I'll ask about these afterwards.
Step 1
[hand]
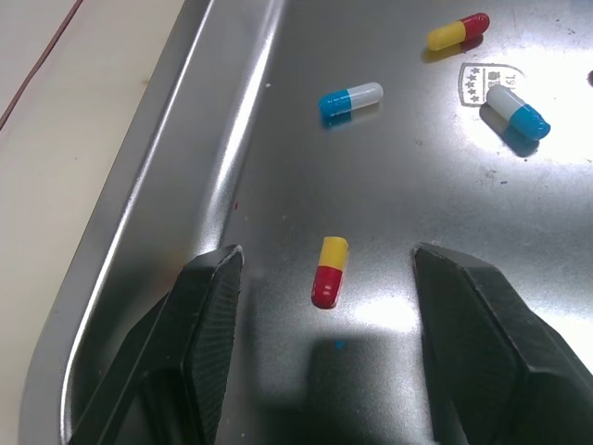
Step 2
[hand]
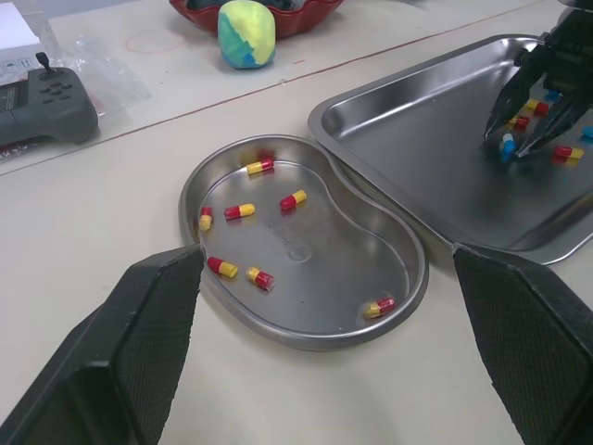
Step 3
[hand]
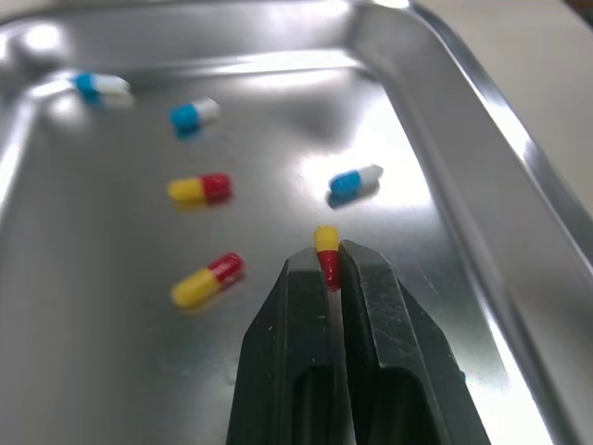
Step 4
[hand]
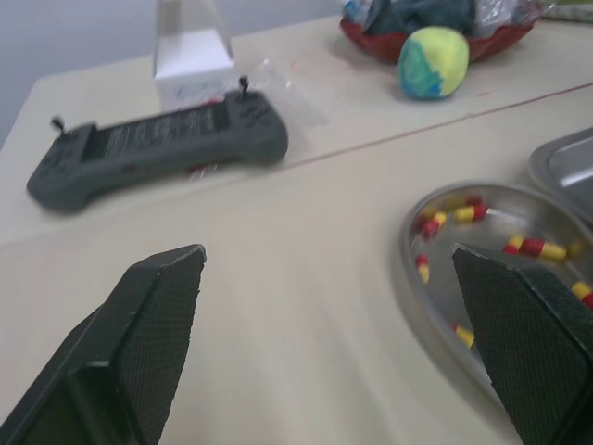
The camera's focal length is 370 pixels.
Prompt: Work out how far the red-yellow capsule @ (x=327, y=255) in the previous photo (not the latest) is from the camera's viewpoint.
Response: 9.9 cm

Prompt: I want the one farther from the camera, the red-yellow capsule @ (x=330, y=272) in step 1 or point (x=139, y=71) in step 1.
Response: point (x=139, y=71) in step 1

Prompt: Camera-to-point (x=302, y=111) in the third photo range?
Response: 16.2 cm

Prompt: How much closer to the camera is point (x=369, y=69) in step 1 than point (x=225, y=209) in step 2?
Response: 11.8 cm

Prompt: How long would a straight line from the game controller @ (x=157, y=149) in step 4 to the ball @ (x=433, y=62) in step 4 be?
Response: 26.9 cm

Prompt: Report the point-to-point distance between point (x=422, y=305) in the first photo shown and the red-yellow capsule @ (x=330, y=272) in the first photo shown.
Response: 2.6 cm

